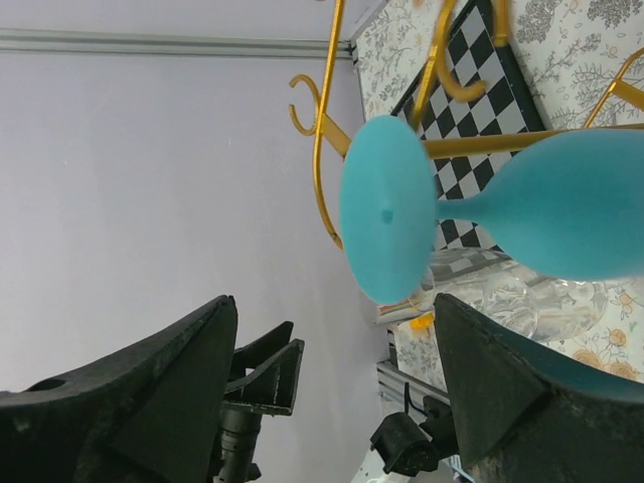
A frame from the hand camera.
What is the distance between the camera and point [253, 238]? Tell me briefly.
The camera is 36.6 inches from point [253, 238].
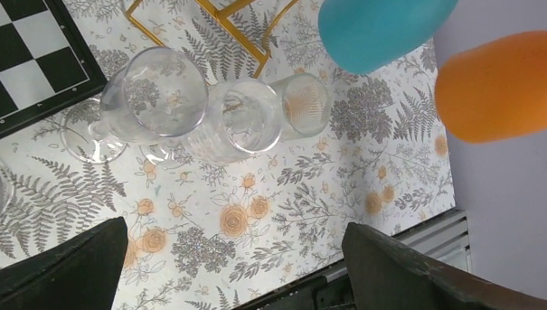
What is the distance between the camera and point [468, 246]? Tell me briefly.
The camera is 31.5 inches from point [468, 246].
